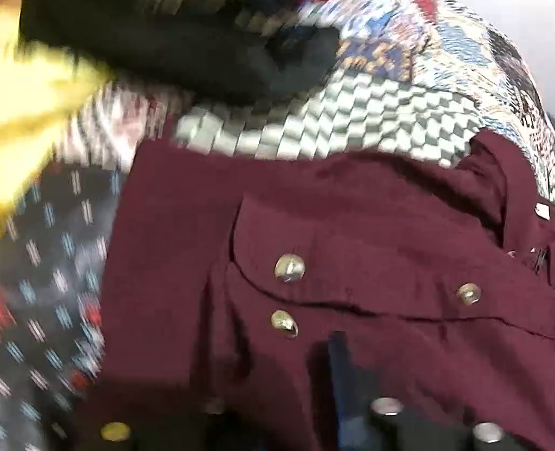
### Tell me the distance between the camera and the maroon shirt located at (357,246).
~6.2 inches

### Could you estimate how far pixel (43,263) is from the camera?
~5.4 inches

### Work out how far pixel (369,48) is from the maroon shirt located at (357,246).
~11.0 inches

